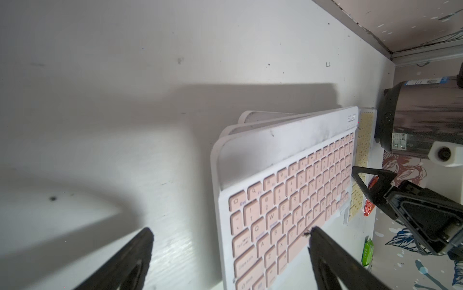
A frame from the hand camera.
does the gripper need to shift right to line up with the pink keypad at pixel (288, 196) Yep
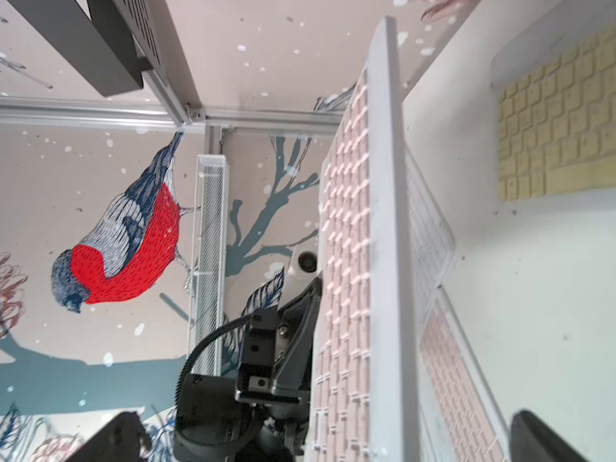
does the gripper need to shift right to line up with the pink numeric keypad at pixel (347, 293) Yep
